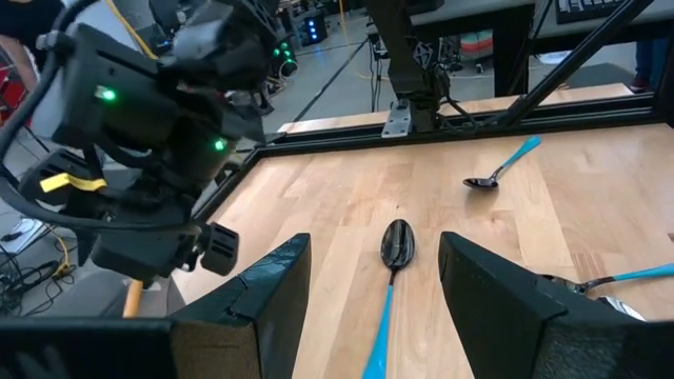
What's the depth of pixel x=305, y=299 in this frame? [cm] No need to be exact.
It's 10 centimeters away.
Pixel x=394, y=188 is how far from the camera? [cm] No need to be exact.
I'd say 54 centimeters.
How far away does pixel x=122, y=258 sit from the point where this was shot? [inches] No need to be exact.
Approximately 9 inches.
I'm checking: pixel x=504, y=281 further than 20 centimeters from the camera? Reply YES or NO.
NO.
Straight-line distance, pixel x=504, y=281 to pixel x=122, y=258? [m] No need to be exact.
I'd say 0.25 meters.
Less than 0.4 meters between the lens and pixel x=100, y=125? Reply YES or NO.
YES.
